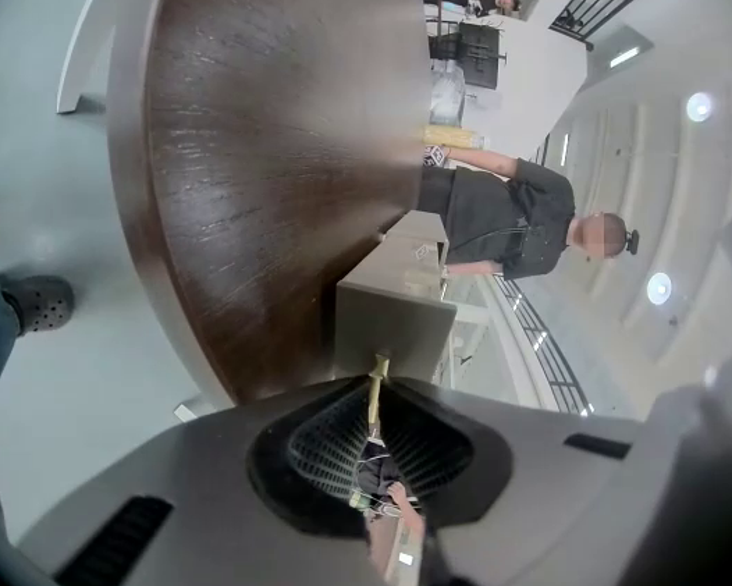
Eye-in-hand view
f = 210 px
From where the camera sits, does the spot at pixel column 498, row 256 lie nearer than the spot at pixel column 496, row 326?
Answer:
yes
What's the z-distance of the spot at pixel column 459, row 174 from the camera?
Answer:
Roughly 69.7 cm.
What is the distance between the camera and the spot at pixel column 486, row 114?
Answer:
Roughly 246.3 cm from the viewpoint.
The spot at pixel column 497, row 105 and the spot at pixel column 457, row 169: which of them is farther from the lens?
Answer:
The spot at pixel column 497, row 105, I'd say.
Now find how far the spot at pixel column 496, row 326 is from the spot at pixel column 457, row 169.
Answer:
They're about 306.2 cm apart.
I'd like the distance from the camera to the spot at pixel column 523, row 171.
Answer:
Roughly 64.7 cm from the viewpoint.
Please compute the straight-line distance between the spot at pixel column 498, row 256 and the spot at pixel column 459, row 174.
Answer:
approx 40.0 cm
